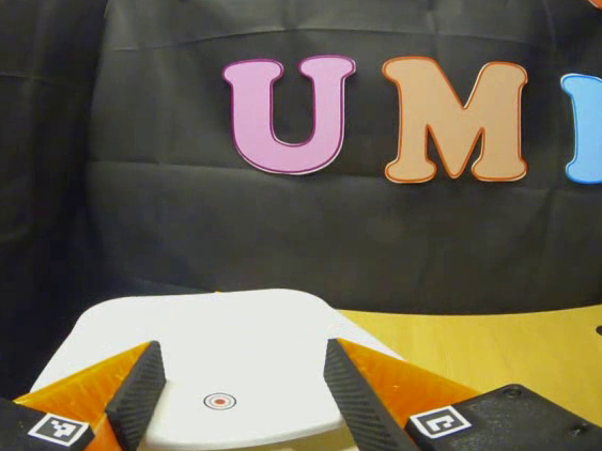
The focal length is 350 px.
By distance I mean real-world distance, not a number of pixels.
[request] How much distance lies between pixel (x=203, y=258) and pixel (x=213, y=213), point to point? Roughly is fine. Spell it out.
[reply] fifteen centimetres
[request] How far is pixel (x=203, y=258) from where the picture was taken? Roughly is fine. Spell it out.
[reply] eighty-eight centimetres
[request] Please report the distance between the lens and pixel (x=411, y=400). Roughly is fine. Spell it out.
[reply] ten centimetres
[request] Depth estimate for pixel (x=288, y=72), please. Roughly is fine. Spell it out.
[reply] sixty-nine centimetres
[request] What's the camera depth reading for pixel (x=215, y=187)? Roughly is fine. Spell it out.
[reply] eighty-one centimetres
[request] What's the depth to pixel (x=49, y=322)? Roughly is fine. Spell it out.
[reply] sixty-four centimetres
